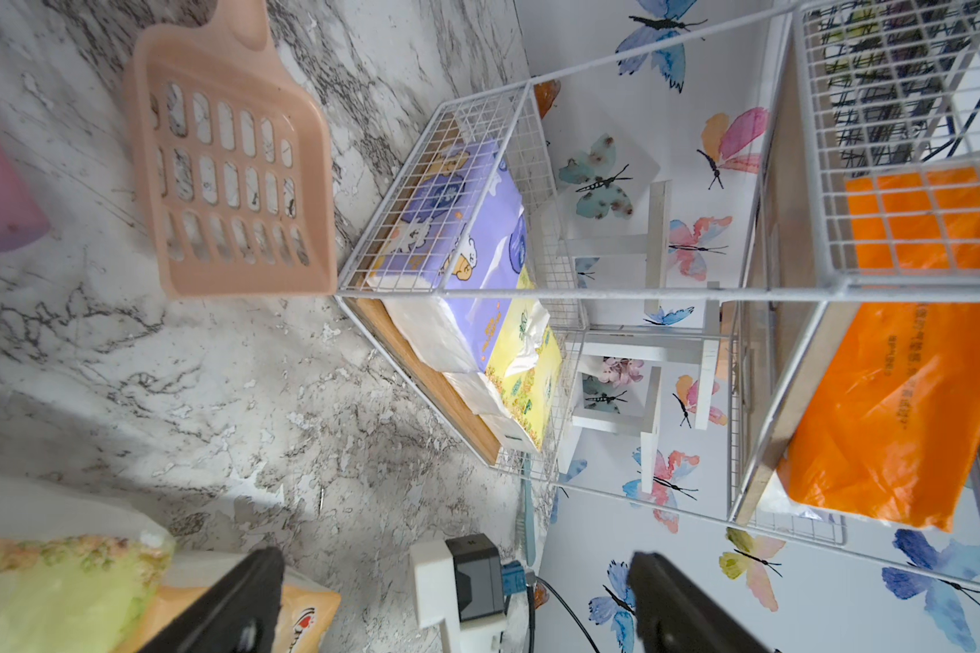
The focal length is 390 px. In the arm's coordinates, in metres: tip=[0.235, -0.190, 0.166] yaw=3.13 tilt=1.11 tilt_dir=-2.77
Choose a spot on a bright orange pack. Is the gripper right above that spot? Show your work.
Bright orange pack: at (884, 443)
Spot straight below the gripper: (148, 454)
Gap right in the image ≈ 0.176 m
Gap up in the image ≈ -0.003 m
Image right, in the arm's axes = (cos(yaw), sin(yaw)) = (cos(3.13), sin(3.13)) = (-1.000, 0.012)
Image up, in the arm's axes = (-sin(yaw), cos(yaw)) = (-0.012, -1.000)
Move = gap right * image right + gap up * image up = 0.176 * (-1.000, 0.012) + (-0.003) * (-0.012, -1.000) = (-0.176, 0.005) m
Target = tip + move = (0.235, -0.190) + (-0.176, 0.005) = (0.059, -0.185) m
Length of the move = sqrt((-0.176)^2 + 0.005^2) = 0.176 m
Lined up (within 0.02 m)? 0.176 >= 0.02, so no
